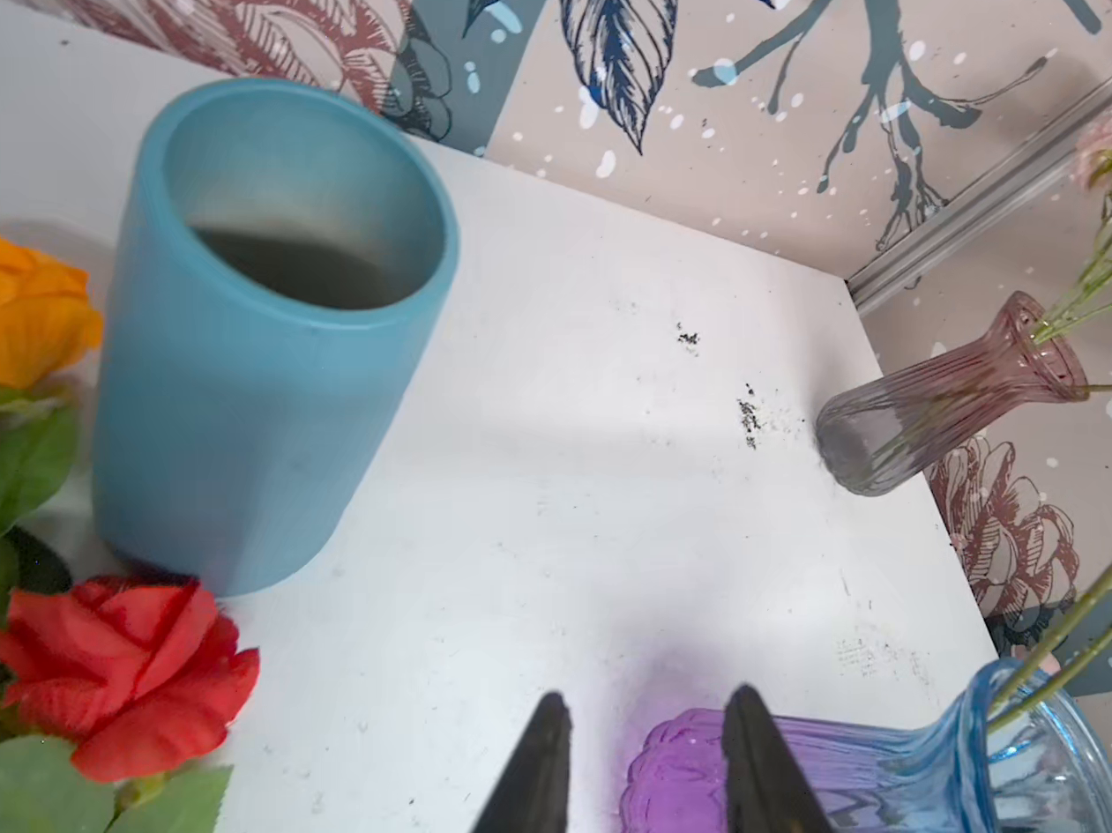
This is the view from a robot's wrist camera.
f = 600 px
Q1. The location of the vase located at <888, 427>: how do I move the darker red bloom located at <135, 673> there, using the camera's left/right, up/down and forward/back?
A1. Right: 41.0 centimetres / up: 5.2 centimetres / forward: 35.9 centimetres.

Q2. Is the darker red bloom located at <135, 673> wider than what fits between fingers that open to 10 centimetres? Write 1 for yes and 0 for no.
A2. 0

